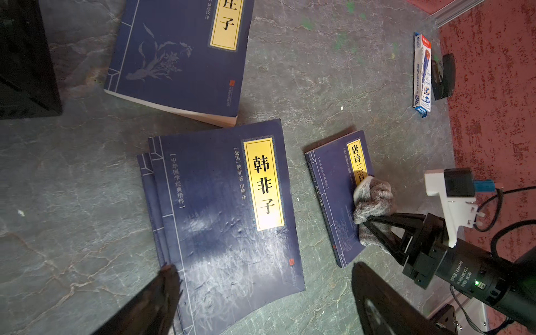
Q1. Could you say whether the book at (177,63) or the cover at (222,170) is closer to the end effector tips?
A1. cover

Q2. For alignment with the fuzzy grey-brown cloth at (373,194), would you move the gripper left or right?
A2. right

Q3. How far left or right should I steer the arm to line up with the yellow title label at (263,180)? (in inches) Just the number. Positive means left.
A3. 0.1

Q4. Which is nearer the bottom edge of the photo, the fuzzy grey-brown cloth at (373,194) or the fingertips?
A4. the fingertips

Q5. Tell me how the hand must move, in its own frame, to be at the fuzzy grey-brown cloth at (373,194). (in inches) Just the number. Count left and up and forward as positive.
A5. -7.0, -3.7, 7.8

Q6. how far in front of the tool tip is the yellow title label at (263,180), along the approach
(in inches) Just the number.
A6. 4.2

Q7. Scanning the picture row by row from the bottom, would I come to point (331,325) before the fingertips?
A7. yes

